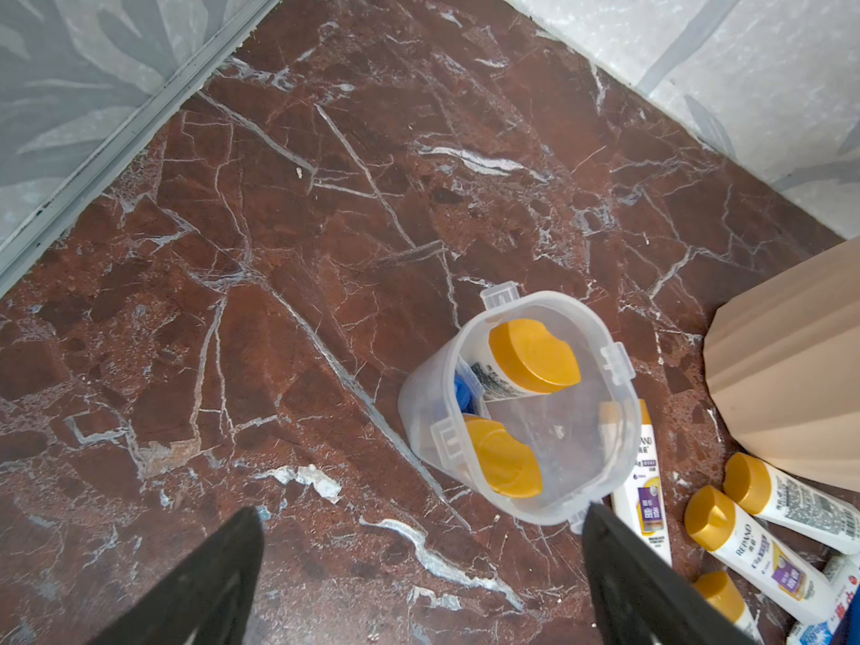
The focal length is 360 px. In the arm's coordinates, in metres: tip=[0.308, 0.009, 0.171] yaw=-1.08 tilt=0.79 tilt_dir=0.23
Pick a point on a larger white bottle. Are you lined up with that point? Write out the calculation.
Larger white bottle: pixel (721, 527)
Spot straight below the gripper: (358, 471)
Error right in the image ≈ 0.271 m
Error up in the image ≈ -0.040 m
Image right, in the arm's axes = (cos(yaw), sin(yaw)) = (cos(-1.08), sin(-1.08)) = (0.471, -0.882)
Image up, in the arm's axes = (-sin(yaw), cos(yaw)) = (0.882, 0.471)
Move = error right × image right + error up × image up = 0.271 × (0.471, -0.882) + (-0.040) × (0.882, 0.471) = (0.092, -0.258) m
Goal = tip + move = (0.308, 0.009) + (0.092, -0.258) = (0.400, -0.249) m
Length of the move = √(0.092² + (-0.258)²) = 0.274 m
Lined up (within 0.02 m)? 0.274 ≥ 0.02, so no
